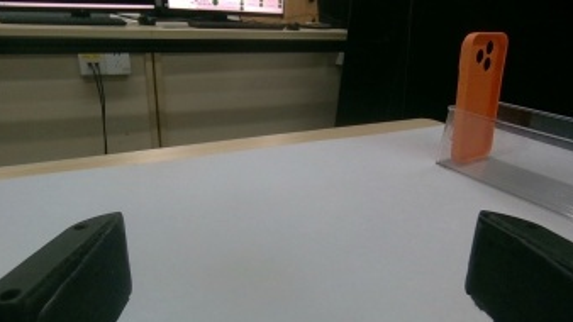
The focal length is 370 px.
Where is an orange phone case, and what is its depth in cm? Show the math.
Position in the image: (483, 46)
Opposite edges: (466, 161), (486, 32)
Apparent size = sqrt((486 - 466)**2 + (161 - 32)**2) = 131 px
True size ~ 15.2 cm
Depth = focal length * true size / apparent size = 370 * 15.2 / 131 = 42.9 cm
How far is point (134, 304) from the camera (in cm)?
23.5
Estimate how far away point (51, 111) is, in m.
1.296
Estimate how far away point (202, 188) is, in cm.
38.0
